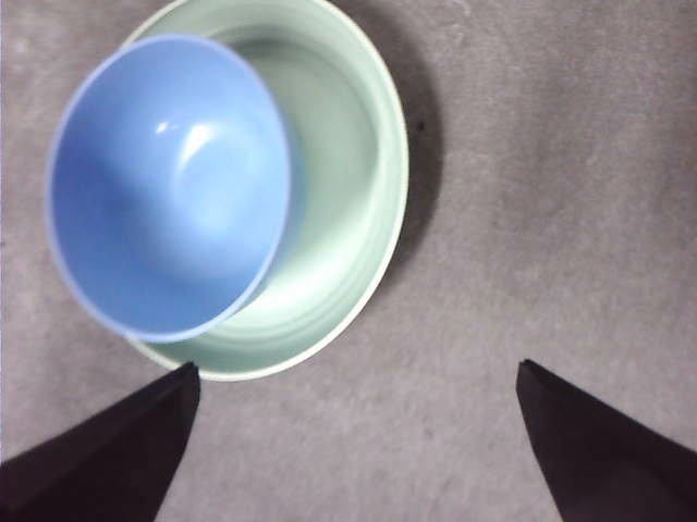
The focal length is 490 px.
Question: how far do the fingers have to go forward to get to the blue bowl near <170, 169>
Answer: 17.9 centimeters more.

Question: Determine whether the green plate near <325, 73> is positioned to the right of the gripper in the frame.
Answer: No

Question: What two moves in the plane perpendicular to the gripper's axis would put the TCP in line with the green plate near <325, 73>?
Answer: It's 1.7 centimeters left and 7.0 centimeters up in the gripper's frame.

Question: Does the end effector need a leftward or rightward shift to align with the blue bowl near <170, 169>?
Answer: Easy: left.

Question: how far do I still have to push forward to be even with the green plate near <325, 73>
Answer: 17.0 centimeters forward.

